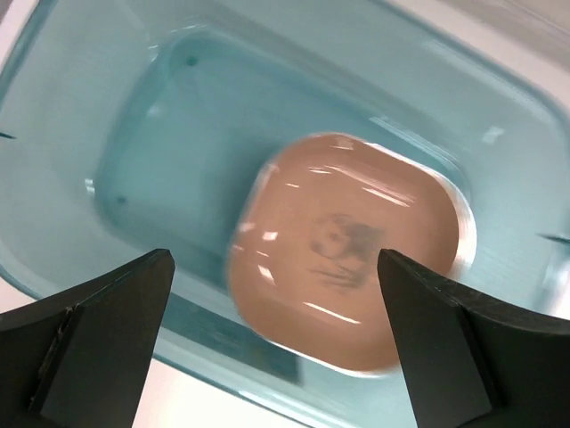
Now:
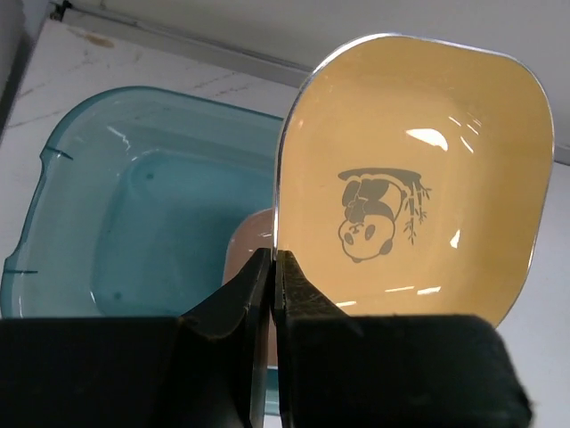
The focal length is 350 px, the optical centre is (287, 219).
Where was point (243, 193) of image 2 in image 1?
[304, 112]
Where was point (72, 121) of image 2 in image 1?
out of view
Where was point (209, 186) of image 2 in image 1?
[263, 93]
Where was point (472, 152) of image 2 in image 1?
out of view
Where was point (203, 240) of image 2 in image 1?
[238, 160]
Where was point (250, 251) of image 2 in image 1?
[291, 187]
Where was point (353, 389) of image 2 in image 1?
on the gripper
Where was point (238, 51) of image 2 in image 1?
out of view
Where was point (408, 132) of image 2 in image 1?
out of view
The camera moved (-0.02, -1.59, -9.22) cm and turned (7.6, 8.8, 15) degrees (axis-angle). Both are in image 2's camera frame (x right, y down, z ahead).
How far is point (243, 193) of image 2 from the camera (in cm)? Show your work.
Same point in image 1: (304, 112)
Lens distortion: small
Without the rotation = (304, 112) rotated by (-7.6, -8.8, -15) degrees = (229, 166)
Disparity in y = 166 - 193 = -27 px
Pixels from centre = 166 - 219 = -53 px
Depth = (focal length × move down - pixels from centre × move ahead) / disparity = (350 × (-1.59) - (-53) × (-9.22)) / (-27) = (-556.5 - 488.66) / (-27) = -1045.16 / (-27) = 38.7 cm
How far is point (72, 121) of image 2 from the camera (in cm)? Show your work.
Same point in image 1: out of view, so can't triangulate
Estimated depth ≈ 29.0 cm
